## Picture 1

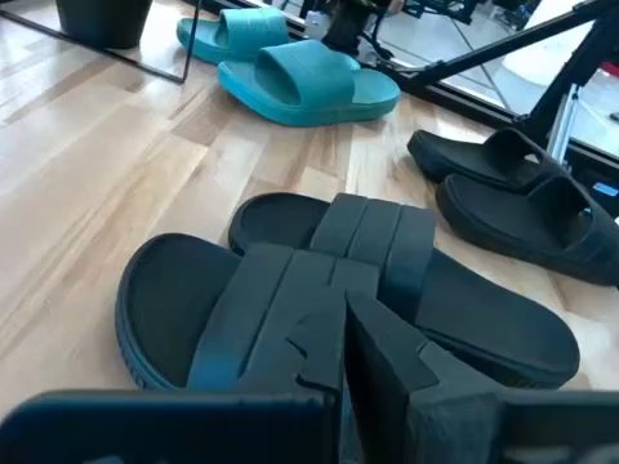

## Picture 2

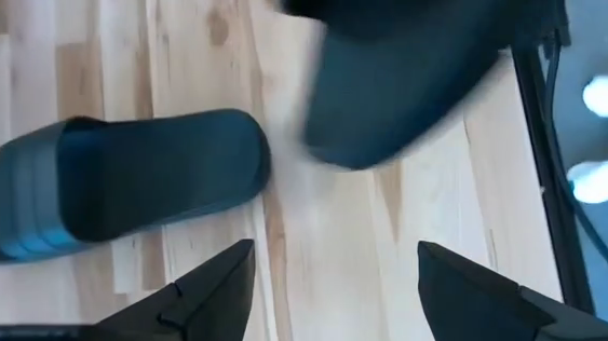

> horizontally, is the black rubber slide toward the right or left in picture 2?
left
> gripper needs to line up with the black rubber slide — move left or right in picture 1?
right
